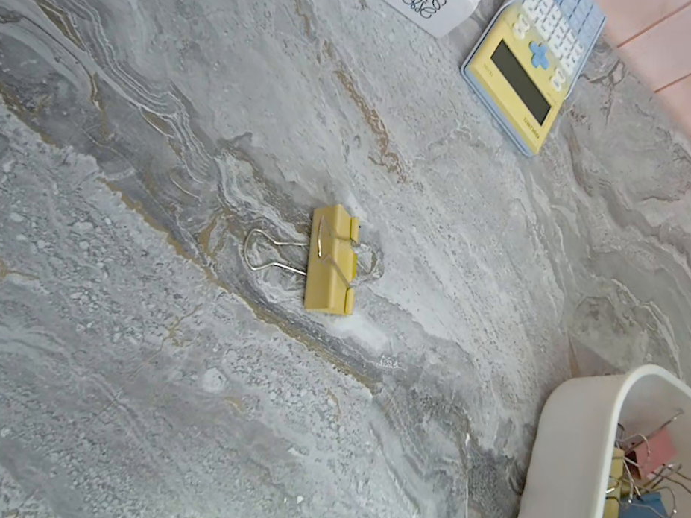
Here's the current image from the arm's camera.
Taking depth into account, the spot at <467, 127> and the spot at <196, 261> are 19 cm apart.
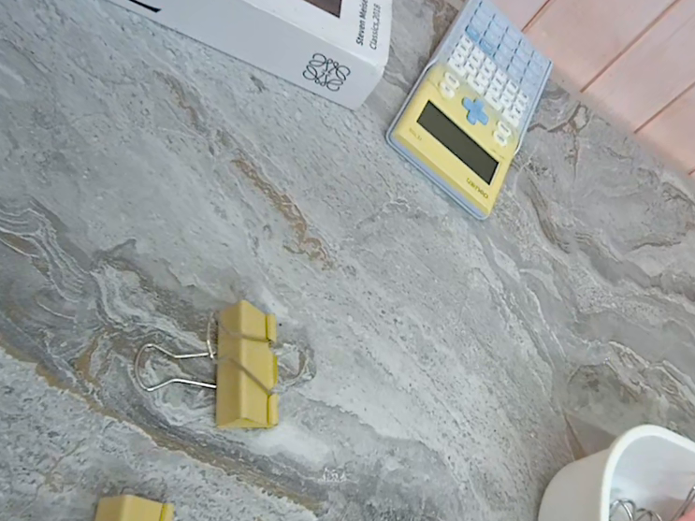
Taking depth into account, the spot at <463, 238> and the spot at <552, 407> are 11 cm apart.
